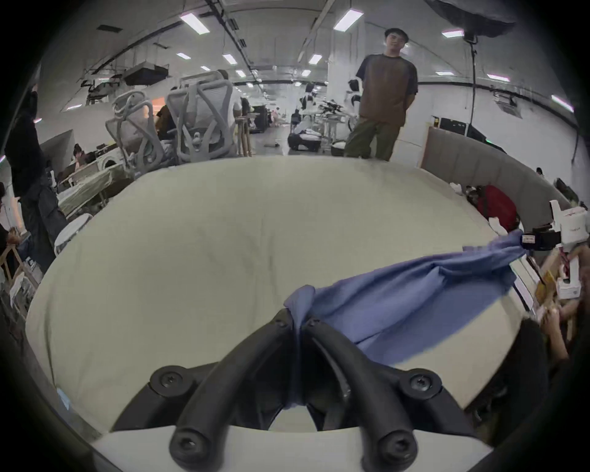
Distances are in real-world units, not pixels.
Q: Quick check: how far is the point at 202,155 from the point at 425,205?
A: They're about 135.7 cm apart.
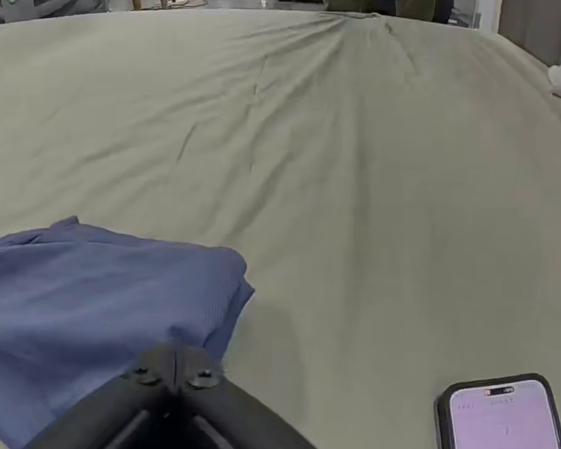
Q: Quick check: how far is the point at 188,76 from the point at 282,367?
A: They're about 47.0 cm apart.
